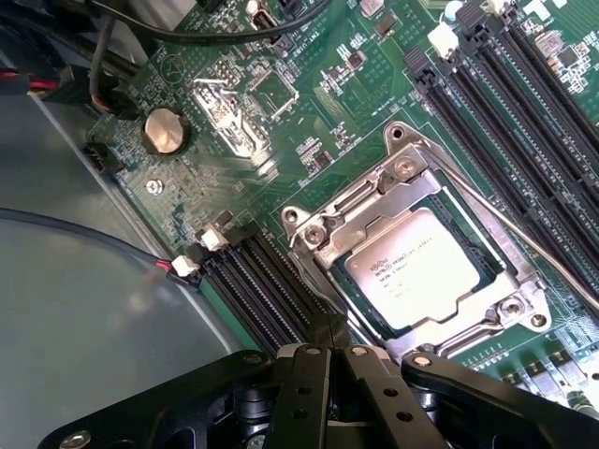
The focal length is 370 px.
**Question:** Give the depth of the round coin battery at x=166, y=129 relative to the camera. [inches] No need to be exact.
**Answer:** About 7 in from the camera.

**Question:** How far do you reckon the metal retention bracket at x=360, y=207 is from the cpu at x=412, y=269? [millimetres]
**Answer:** roughly 33 mm

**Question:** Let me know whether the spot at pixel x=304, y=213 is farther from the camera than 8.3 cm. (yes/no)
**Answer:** yes

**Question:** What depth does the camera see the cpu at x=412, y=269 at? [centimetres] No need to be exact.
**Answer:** About 15 cm from the camera.

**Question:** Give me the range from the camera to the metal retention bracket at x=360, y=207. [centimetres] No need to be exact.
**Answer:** I'd estimate 15 cm.

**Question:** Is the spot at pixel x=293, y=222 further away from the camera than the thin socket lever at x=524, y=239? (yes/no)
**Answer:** yes

